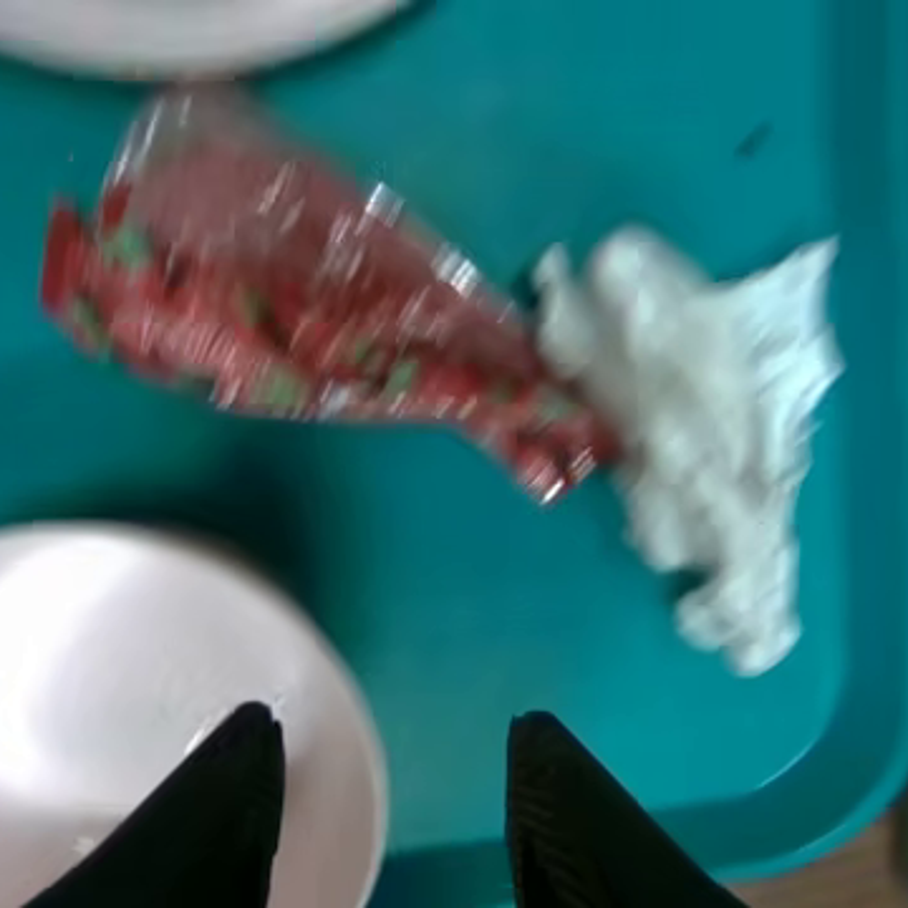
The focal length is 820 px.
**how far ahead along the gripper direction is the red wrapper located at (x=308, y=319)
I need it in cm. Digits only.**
9.4

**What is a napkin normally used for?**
It is used for wiping the mouth or hands.

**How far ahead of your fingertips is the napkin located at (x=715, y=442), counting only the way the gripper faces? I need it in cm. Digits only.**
7.2

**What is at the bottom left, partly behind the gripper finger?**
It is a round white dish that looks like a bowl.

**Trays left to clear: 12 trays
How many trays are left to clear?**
There are 12 trays left to clear.

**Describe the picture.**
A blurry view from above shows a teal tray holding a red and green clear wrapper, a crumpled white napkin and white dishes, with two black gripper fingers at the bottom edge.

